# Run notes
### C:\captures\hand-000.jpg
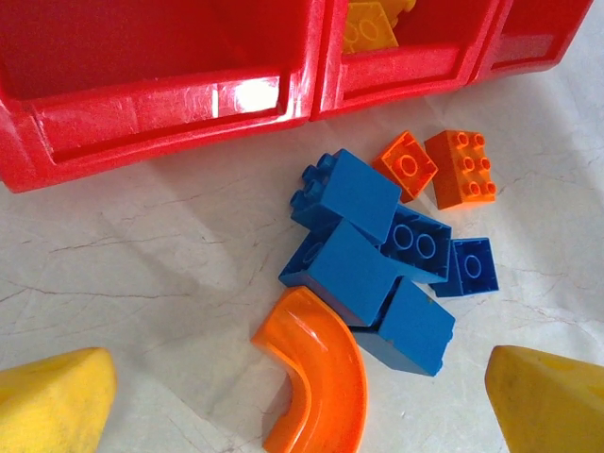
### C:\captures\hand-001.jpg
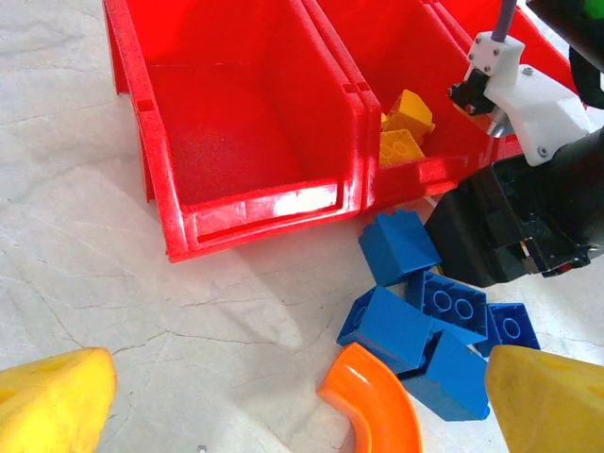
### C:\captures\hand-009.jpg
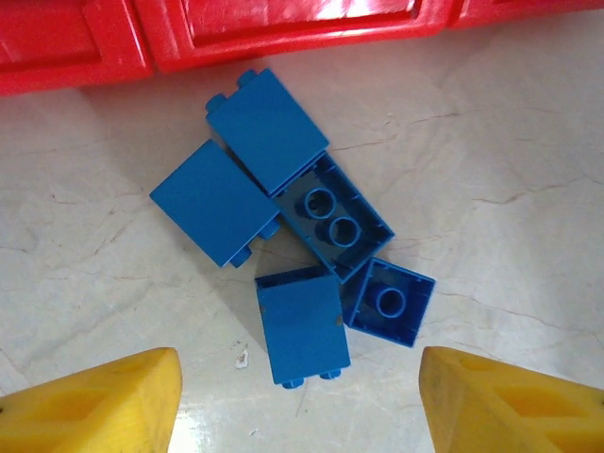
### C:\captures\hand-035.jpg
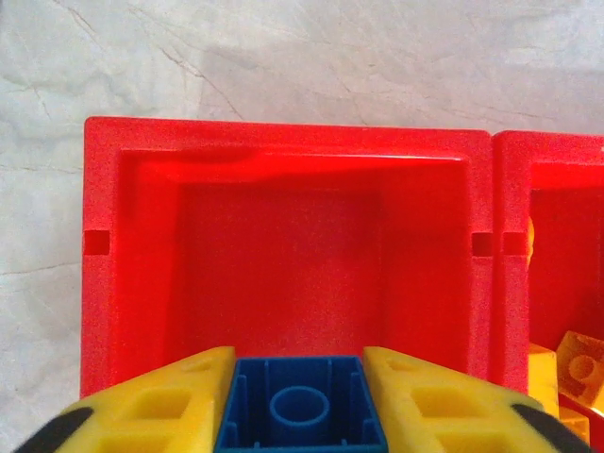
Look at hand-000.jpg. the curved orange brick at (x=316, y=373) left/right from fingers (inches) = right 0.3
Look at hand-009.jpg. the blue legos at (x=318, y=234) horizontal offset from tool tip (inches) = right 0.3
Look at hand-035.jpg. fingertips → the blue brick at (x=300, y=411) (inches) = 0.4
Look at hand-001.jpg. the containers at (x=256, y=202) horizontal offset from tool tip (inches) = left 0.9
